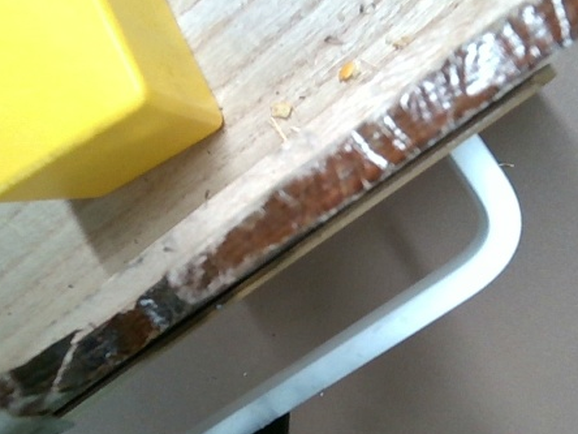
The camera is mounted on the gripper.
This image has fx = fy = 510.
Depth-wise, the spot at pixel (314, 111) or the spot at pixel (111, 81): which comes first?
The spot at pixel (111, 81).
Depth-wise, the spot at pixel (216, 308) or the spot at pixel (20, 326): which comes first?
The spot at pixel (216, 308).
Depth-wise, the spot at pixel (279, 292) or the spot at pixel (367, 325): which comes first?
The spot at pixel (367, 325).
